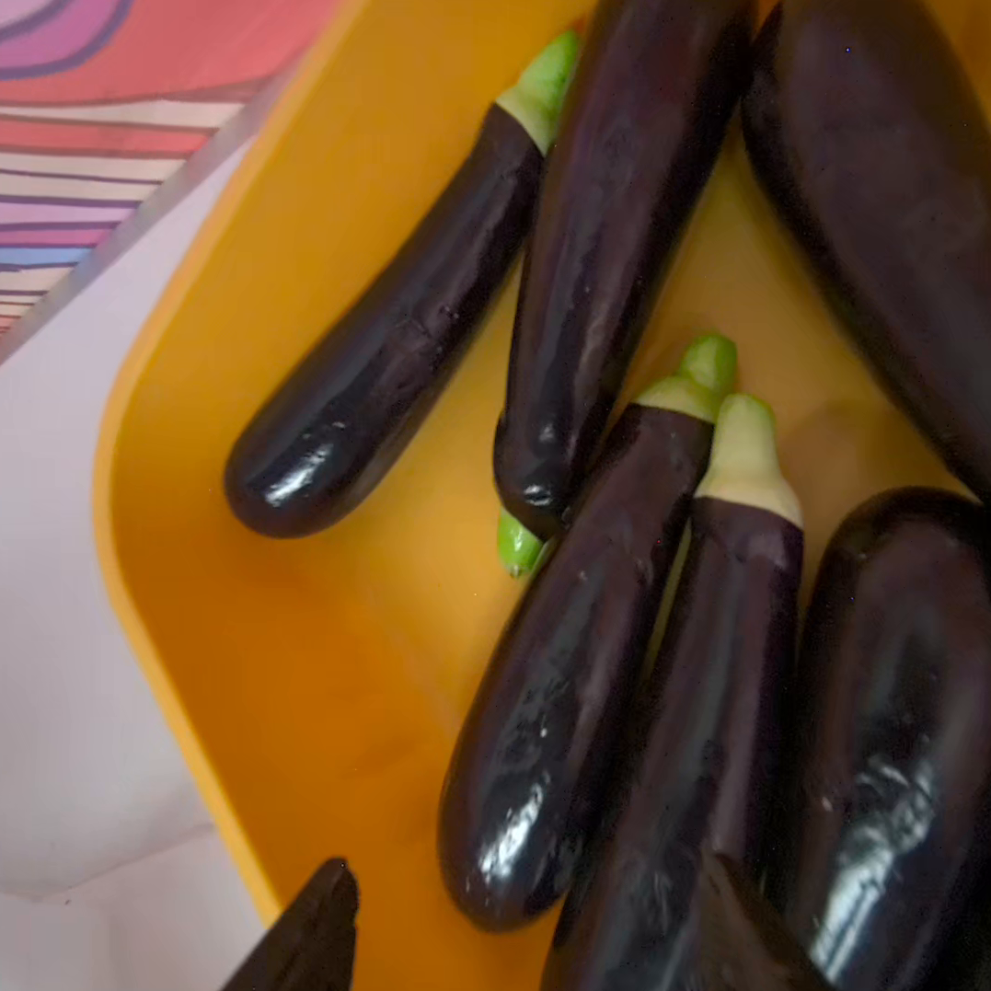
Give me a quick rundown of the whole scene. Several glossy dark purple eggplants with green stem ends lie in an orange-yellow container. The container sits on a pale surface, with a colourful striped print at the top left. Dark gripper tips poke in along the bottom edge.
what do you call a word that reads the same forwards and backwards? It's called a palindrome.
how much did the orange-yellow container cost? Can't tell from the photo
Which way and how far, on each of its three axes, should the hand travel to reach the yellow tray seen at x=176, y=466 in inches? 4.3 to the left, then 0.9 up, then 4.4 forward
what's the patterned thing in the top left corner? Colourful striped, swirly printed surface
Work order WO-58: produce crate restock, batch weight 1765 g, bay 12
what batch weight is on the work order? The work order lists a batch weight of 1765 g.
